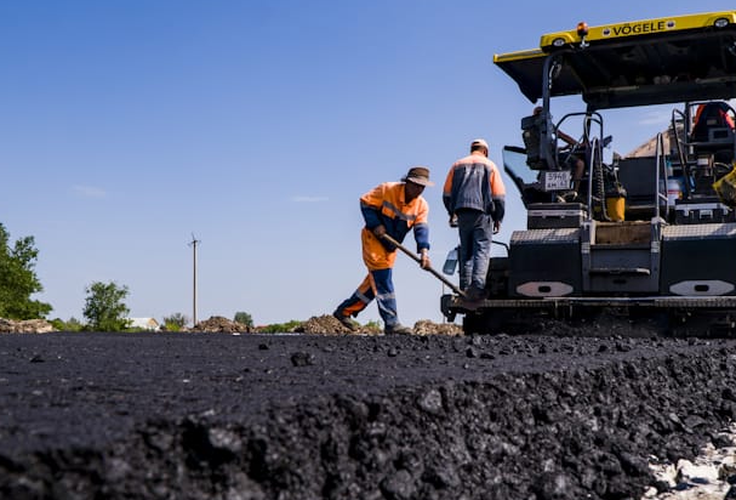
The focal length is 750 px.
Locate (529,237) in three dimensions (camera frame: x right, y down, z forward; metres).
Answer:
(1.59, -0.13, 7.31)

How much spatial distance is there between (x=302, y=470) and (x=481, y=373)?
3.51 ft

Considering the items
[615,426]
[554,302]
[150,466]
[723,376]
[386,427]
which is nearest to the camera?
[150,466]

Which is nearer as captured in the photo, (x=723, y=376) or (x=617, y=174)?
(x=723, y=376)

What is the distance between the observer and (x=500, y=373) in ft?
7.61

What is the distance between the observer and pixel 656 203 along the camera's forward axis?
271 inches

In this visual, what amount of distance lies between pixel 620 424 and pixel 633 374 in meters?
0.48

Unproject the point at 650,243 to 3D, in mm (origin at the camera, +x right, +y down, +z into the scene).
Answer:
(2664, -64, 6898)

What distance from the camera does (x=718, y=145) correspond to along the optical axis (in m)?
7.22

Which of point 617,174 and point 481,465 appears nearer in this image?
point 481,465

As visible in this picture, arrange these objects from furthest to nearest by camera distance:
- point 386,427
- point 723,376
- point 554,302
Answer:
point 554,302 > point 723,376 > point 386,427

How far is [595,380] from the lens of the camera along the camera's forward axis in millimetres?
2636

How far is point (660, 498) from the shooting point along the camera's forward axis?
2070mm

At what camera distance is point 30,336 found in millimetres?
5956

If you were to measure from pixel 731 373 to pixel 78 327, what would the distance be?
19.6 metres

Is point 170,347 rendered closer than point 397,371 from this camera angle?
No

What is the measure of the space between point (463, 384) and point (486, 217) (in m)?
5.81

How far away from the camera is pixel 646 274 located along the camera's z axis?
686 centimetres

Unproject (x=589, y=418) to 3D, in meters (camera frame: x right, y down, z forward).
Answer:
(0.73, 0.55, 2.42)

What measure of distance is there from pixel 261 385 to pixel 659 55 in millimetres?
6431

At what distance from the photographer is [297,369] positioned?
8.95ft

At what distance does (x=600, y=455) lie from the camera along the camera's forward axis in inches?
84.4

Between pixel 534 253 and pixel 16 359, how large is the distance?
501 cm
